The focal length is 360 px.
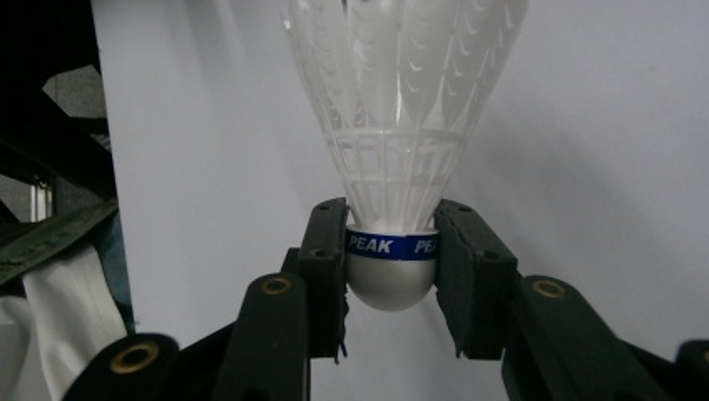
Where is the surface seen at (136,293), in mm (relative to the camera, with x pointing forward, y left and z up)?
(184, 111, -47)

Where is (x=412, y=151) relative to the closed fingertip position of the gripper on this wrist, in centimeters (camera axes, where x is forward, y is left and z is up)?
(-4.2, -0.2, 1.6)

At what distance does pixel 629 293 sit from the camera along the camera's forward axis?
12.5cm

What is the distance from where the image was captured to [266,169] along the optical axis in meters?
0.186

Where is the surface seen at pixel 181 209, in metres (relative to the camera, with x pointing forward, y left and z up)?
(0.193, 0.092, -0.005)

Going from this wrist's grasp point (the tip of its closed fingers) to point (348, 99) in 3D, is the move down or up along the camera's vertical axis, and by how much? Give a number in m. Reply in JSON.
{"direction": "up", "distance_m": 0.026}

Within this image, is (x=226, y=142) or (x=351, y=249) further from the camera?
(x=226, y=142)

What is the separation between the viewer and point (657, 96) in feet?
0.479

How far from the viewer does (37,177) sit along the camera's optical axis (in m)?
1.302

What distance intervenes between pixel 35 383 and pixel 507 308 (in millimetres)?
356

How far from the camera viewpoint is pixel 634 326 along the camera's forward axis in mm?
121

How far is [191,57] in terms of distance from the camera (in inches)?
9.11

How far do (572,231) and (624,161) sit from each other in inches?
1.39

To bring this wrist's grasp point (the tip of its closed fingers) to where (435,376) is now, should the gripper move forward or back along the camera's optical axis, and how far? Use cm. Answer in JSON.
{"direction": "forward", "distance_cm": 2.1}

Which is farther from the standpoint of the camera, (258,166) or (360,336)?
(258,166)

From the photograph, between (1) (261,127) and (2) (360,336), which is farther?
(1) (261,127)

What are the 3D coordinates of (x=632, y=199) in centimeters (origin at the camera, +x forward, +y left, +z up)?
(13.5, -10.4, 0.0)

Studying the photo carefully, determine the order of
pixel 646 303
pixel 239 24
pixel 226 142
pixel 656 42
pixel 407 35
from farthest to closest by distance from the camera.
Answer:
1. pixel 239 24
2. pixel 226 142
3. pixel 656 42
4. pixel 646 303
5. pixel 407 35

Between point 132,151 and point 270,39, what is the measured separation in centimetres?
10.7

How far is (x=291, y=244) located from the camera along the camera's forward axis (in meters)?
0.167

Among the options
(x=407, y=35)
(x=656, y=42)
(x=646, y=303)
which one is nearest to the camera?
(x=407, y=35)

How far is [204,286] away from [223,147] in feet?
0.245

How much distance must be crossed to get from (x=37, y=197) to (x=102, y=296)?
128.0 cm

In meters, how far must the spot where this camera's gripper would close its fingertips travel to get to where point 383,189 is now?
0.041

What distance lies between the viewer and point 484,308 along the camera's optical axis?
0.072 meters

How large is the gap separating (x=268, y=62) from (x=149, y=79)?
0.285 feet

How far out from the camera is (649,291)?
12.4 cm
